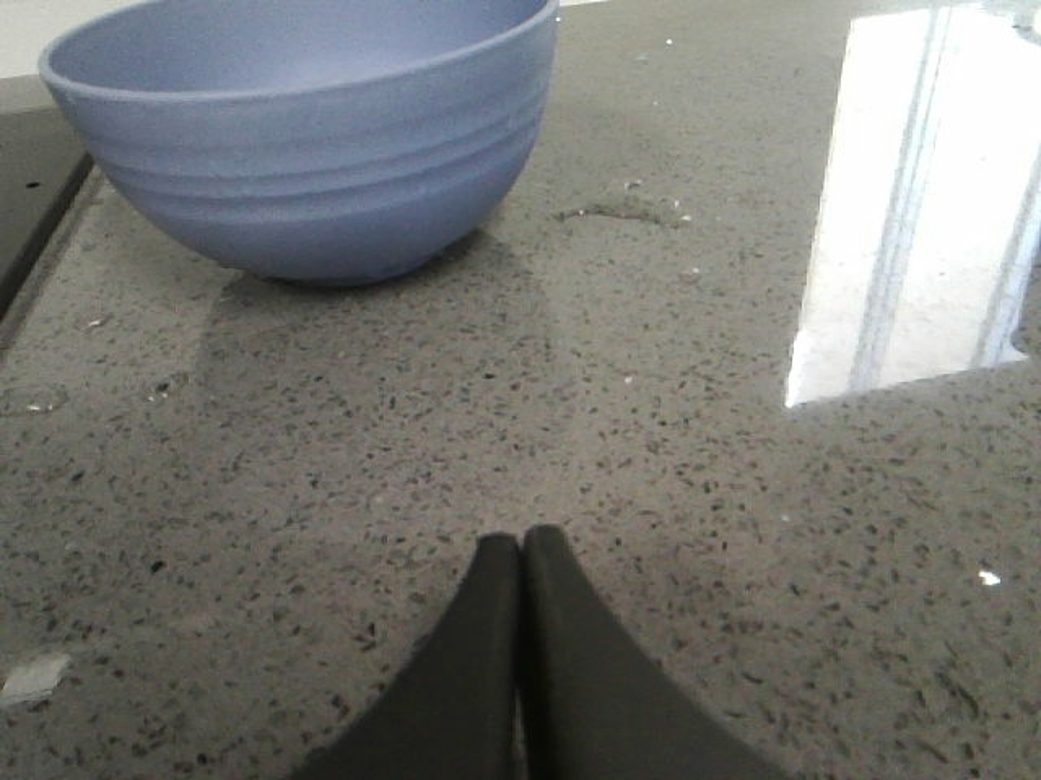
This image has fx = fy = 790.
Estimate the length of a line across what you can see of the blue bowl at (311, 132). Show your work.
Actual span ≈ 11.8 cm
Edge pixels: (85, 143), (532, 143)
Apparent span = 532 − 85 = 447 px
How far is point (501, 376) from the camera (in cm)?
21.0
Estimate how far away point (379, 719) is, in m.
0.070
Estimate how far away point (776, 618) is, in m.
0.147
